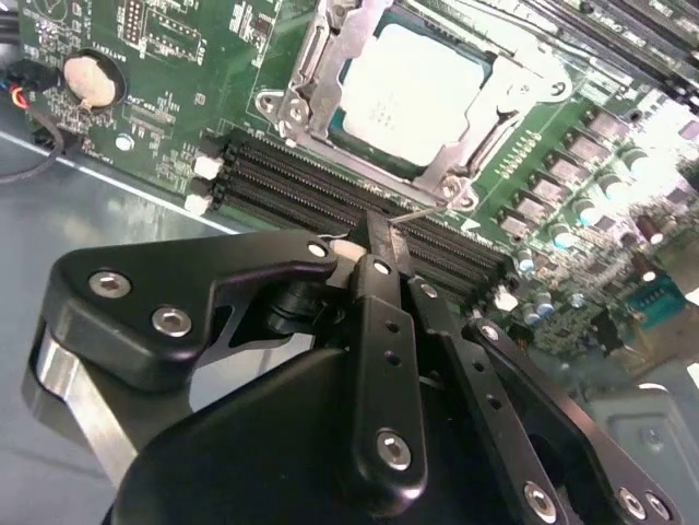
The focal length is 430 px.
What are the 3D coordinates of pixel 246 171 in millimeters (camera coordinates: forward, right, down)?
(193, -45, -40)

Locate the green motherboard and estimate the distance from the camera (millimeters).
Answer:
(198, 66), 168 millimeters

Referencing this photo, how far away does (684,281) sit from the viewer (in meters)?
0.18

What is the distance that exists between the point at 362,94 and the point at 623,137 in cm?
10.3

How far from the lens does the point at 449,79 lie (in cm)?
15.3

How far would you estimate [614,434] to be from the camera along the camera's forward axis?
0.612ft

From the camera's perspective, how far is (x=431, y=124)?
16.4cm

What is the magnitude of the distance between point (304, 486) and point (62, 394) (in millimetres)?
45

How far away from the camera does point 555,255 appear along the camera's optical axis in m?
0.21

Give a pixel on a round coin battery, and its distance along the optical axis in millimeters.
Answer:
(89, 80), 170 millimeters

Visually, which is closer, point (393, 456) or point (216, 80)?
point (393, 456)

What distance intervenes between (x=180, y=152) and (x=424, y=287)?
0.13 m

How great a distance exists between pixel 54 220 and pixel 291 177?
0.10 m

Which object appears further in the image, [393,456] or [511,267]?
[511,267]

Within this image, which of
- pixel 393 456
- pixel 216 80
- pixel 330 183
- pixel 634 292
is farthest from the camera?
pixel 634 292

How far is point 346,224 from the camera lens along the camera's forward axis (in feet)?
0.68

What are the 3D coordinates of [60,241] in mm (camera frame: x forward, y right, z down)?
(170, -114, -8)

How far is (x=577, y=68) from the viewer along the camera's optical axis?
0.15 m

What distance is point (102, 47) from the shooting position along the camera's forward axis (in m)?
0.17
